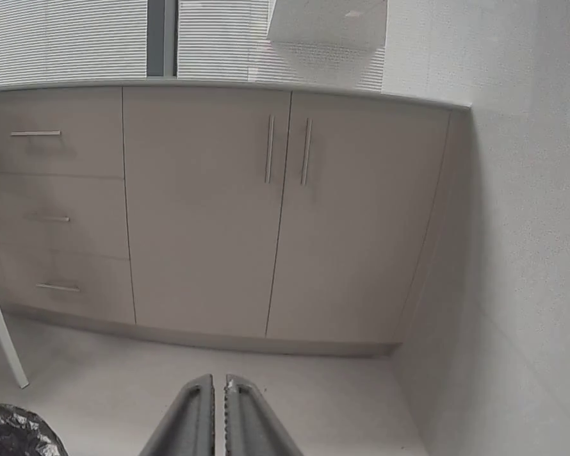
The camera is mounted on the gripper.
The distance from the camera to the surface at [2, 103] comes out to 59.7 cm.
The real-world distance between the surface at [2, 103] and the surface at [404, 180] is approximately 101.6 cm.
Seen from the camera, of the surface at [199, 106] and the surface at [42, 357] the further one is the surface at [42, 357].
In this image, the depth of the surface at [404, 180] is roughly 78.6 cm.
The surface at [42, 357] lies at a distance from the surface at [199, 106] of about 87.6 cm.
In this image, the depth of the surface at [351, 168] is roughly 76.1 cm.
